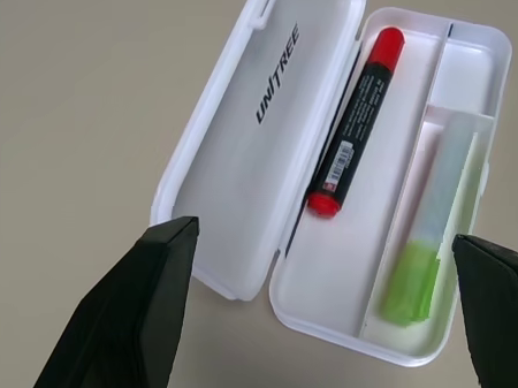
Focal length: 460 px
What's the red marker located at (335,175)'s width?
1.7 centimeters
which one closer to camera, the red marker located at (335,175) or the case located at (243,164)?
the case
